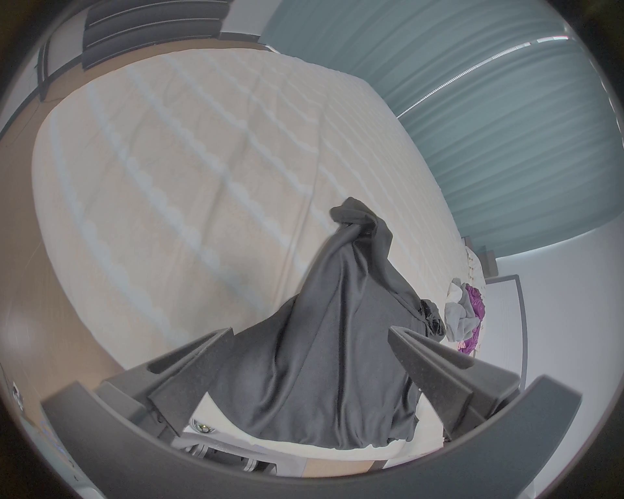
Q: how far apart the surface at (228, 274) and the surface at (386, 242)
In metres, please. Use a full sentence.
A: The real-world distance between the surface at (228, 274) and the surface at (386, 242) is approximately 0.211 m.
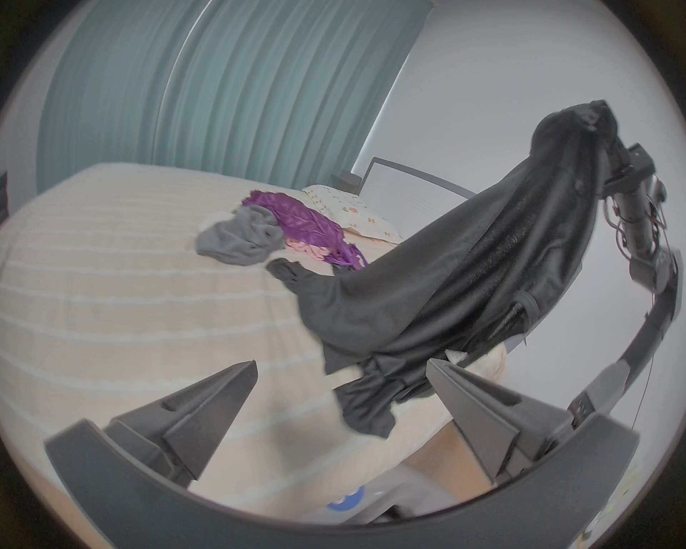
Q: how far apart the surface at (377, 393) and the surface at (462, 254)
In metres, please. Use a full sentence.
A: The real-world distance between the surface at (377, 393) and the surface at (462, 254) is approximately 0.230 m.
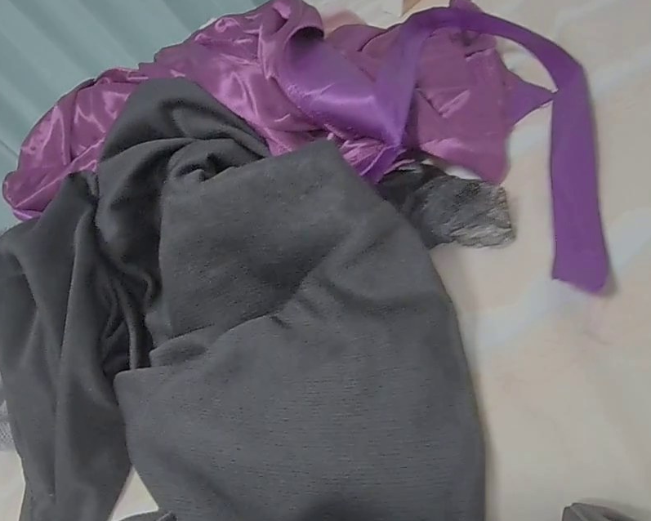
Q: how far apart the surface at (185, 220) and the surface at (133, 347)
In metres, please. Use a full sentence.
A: The real-world distance between the surface at (185, 220) and the surface at (133, 347) is approximately 0.069 m.
